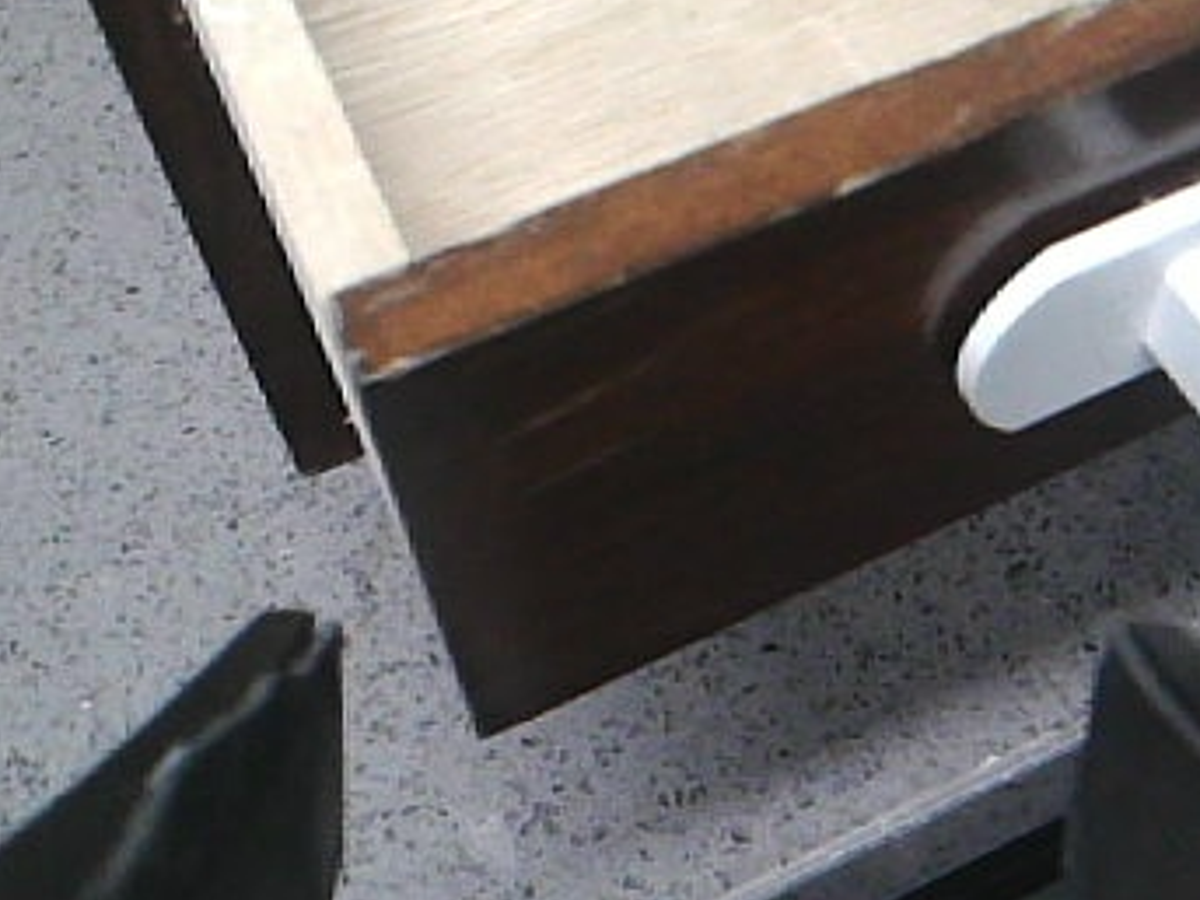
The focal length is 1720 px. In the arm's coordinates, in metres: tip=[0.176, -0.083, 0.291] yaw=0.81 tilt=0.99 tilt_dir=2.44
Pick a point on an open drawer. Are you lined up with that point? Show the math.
Open drawer: pixel (641, 421)
Spot straight below the gripper: below the image
Offset right in the image: about -0.007 m
Offset up in the image: about 0.036 m
Image right, in the arm's axes = (cos(yaw), sin(yaw)) = (cos(0.81), sin(0.81)) = (0.689, 0.724)
Image up, in the arm's axes = (-sin(yaw), cos(yaw)) = (-0.724, 0.689)
Move = offset right * image right + offset up * image up = -0.007 * (0.689, 0.724) + 0.036 * (-0.724, 0.689) = (-0.031, 0.020) m
Goal = tip + move = (0.176, -0.083) + (-0.031, 0.020) = (0.145, -0.063) m
Distance to move = sqrt((-0.031)^2 + 0.020^2) = 0.037 m
Lined up (within 0.02 m)? 0.037 >= 0.02, so no
